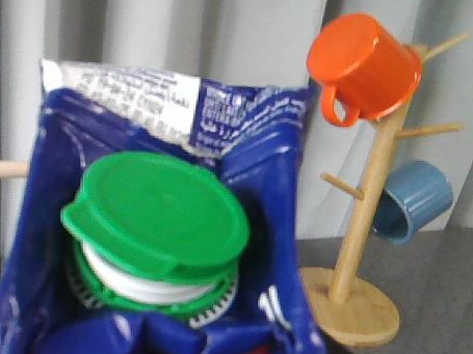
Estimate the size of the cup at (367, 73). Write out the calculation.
Actual size: about 8.8 cm
Opposite edges: (348, 14), (381, 116)
Apparent size = sqrt((381 - 348)^2 + (116 - 14)^2) = 107 px
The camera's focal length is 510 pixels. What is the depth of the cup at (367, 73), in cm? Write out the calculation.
Depth = focal length * actual size / apparent size = 510 * 8.8 / 107 = 41.9 cm
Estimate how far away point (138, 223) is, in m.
0.077
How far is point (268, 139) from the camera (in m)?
0.091
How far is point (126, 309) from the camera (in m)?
0.078
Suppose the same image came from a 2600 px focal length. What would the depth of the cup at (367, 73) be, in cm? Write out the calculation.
Depth = focal length * actual size / apparent size = 2600 * 8.8 / 107 = 213.8 cm
